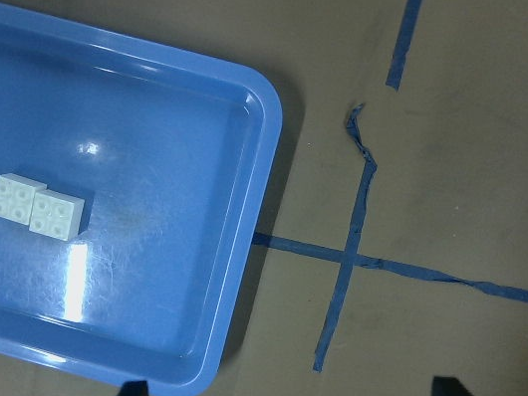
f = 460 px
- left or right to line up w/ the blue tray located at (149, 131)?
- Left, no doubt.
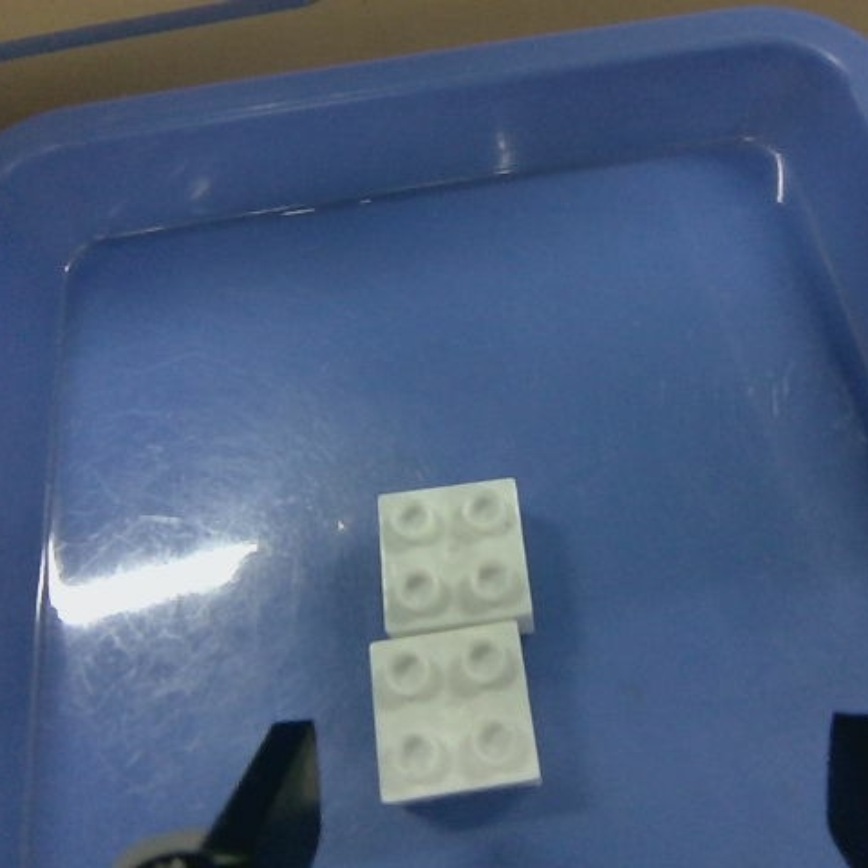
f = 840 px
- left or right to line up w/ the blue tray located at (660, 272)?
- Right, no doubt.
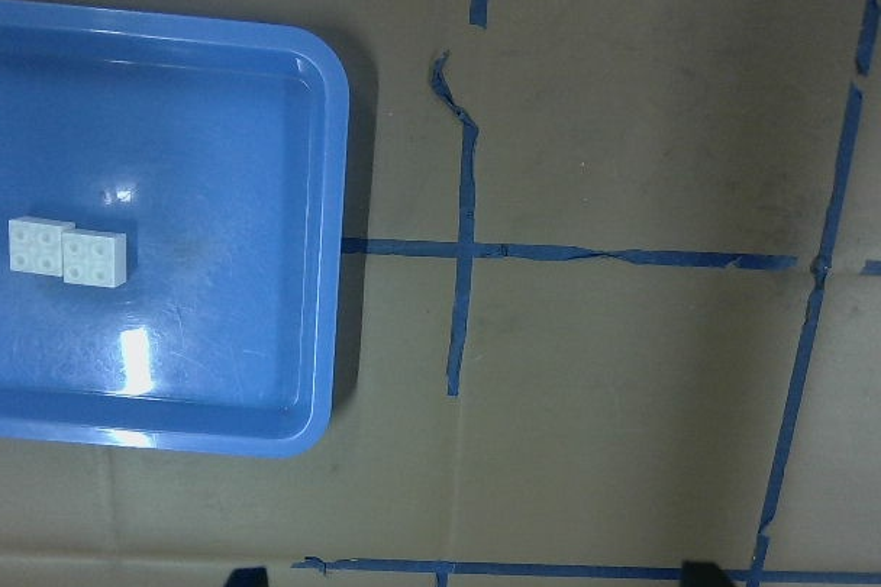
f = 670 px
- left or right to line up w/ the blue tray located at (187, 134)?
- Left, no doubt.
